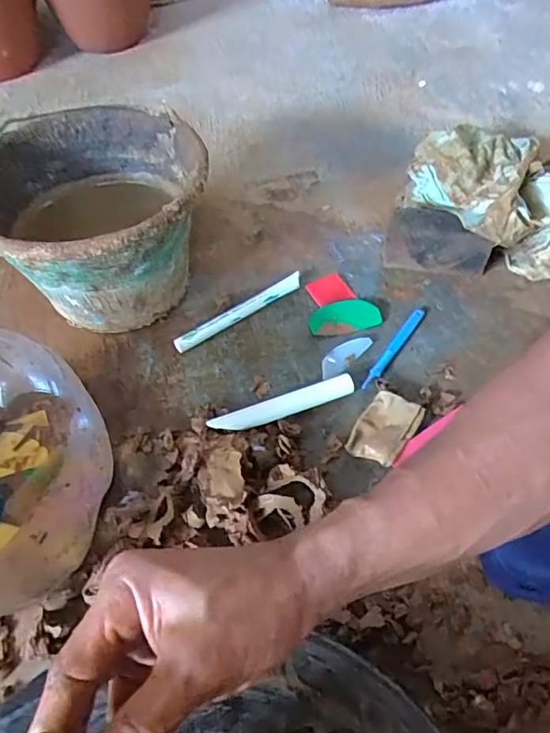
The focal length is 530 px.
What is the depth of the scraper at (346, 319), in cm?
62.1
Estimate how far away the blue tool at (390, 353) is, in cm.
58.8
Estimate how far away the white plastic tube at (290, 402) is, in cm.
53.9
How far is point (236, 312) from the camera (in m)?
0.625
